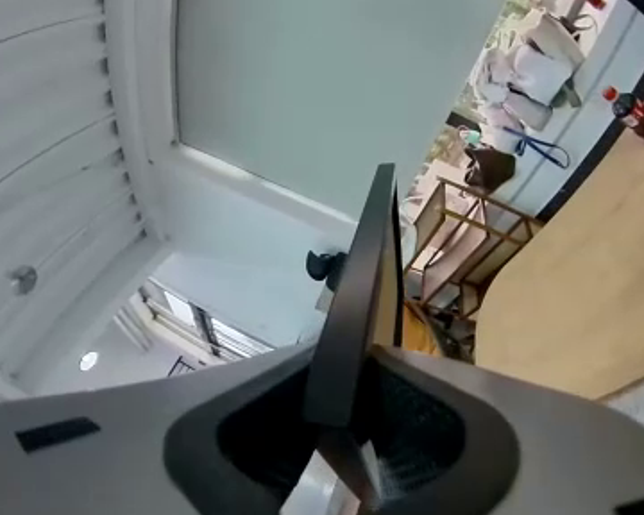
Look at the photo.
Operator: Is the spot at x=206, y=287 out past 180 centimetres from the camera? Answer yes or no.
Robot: yes
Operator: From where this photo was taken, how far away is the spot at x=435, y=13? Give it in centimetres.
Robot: 86.1 centimetres
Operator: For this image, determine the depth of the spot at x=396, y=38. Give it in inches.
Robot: 39.8 inches
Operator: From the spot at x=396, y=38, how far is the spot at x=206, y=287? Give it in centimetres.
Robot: 310.7 centimetres
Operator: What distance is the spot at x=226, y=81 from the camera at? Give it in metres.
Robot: 1.493 metres
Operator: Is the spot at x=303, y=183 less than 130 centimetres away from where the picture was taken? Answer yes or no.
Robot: no
